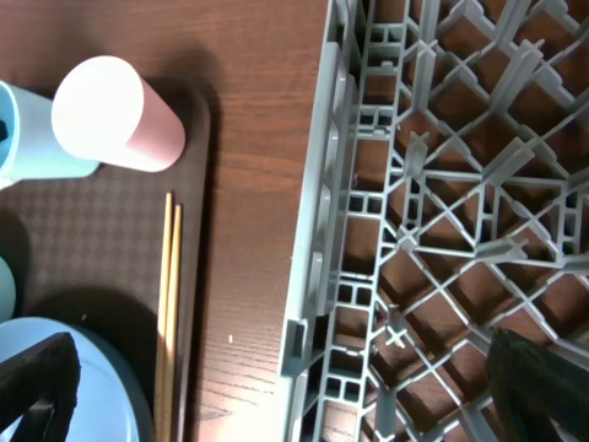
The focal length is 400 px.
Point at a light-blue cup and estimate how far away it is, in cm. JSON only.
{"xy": [28, 157], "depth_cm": 30.4}
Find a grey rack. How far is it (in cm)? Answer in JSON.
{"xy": [372, 47], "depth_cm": 30.8}
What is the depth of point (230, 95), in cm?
35.4
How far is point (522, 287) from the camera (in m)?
0.268
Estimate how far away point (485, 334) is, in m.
0.258
